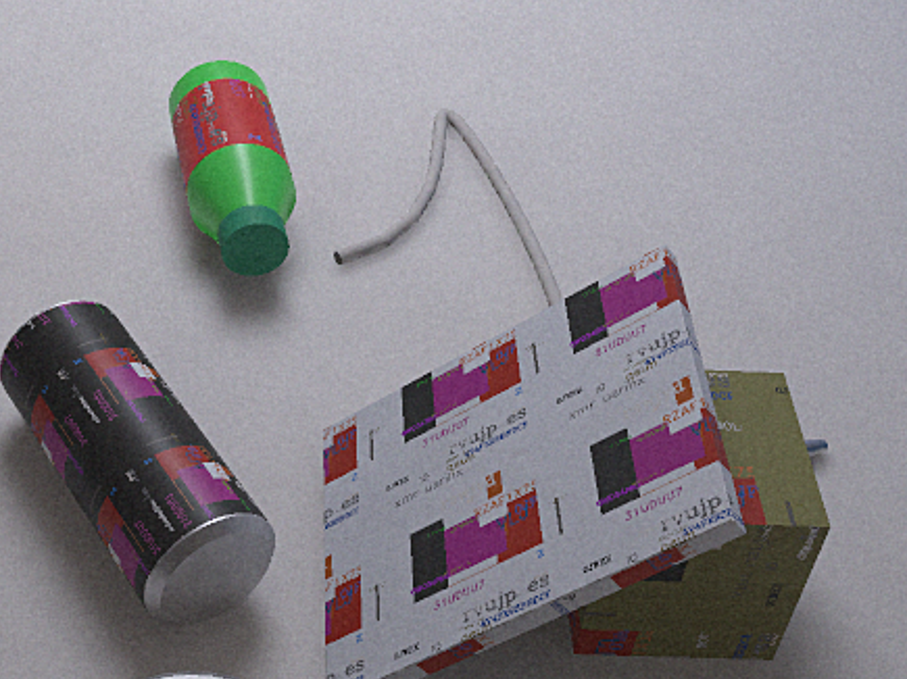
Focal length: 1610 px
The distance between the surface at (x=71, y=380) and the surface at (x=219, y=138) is 0.17 m.
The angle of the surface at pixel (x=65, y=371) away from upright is 63 degrees.
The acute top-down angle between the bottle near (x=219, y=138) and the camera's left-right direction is 76 degrees.
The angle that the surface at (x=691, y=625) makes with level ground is 90 degrees.
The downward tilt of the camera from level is 43 degrees.
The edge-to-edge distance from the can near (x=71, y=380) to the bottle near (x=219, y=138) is 0.07 m.
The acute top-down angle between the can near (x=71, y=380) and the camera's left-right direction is 55 degrees.
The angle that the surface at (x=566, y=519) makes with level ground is 42 degrees.
